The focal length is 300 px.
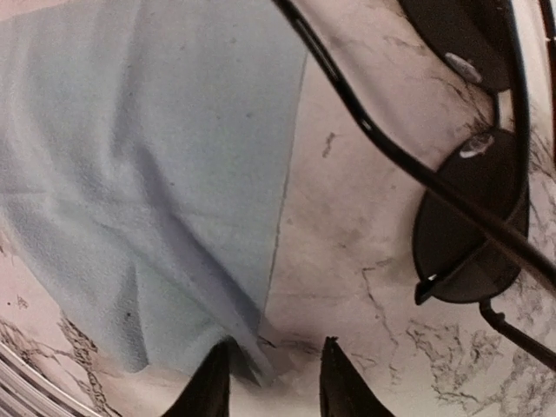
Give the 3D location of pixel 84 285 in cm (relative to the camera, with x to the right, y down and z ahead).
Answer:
(-6.4, 2.7, 8.8)

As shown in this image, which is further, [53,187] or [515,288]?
[515,288]

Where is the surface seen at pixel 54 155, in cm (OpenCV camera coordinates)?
(-7.1, -1.7, 8.0)

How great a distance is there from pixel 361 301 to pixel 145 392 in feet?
0.300

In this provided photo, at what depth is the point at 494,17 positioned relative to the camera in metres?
0.069

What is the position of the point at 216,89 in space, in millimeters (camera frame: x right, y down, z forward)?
(-15, -34, 80)

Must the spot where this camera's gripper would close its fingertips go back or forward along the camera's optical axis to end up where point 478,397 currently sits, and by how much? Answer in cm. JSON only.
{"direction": "forward", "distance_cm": 2.0}

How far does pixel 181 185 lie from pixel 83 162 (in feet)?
0.111

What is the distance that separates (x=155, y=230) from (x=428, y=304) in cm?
9.9

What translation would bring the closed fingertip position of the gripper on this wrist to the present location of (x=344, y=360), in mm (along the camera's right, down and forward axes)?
(21, -7, -15)

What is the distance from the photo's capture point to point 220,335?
0.306 feet

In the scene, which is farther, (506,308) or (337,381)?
(506,308)

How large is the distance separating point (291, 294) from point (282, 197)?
0.031m

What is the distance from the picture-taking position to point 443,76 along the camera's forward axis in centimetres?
8.4

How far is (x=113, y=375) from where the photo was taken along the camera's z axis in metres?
0.095

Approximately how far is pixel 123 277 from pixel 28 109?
68mm

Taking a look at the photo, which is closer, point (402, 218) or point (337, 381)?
point (337, 381)

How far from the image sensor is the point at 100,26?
0.074 metres

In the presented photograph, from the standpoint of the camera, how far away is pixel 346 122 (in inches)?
3.33

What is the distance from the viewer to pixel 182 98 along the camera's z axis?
0.080m

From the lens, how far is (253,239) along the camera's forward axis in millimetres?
89

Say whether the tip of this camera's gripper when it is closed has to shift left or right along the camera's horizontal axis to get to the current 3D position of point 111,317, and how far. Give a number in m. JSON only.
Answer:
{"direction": "left", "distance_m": 0.057}

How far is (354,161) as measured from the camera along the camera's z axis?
0.087m

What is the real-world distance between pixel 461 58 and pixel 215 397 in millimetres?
129

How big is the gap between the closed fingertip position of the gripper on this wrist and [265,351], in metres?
0.004
